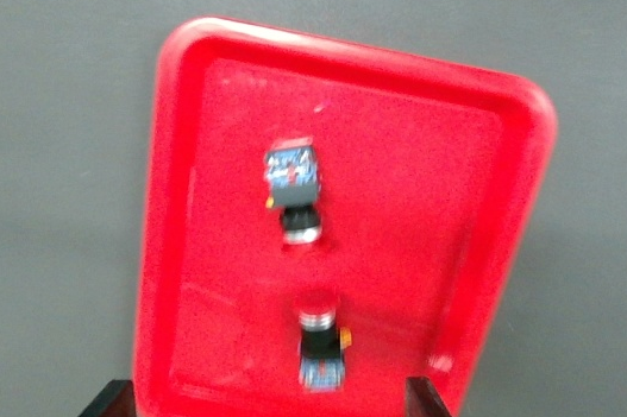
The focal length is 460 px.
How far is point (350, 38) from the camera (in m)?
0.317
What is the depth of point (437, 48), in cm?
31.5
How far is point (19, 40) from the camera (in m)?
0.333
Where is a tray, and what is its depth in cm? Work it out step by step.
Position in the image: (430, 183)
Opposite edges: (145, 216), (503, 287)
Span in the image = sqrt((503 - 145)^2 + (287 - 216)^2) = 365 px
Actual span: about 27.1 cm
Depth = focal length * actual span / span in the image = 460 * 27.1 / 365 = 34.2 cm
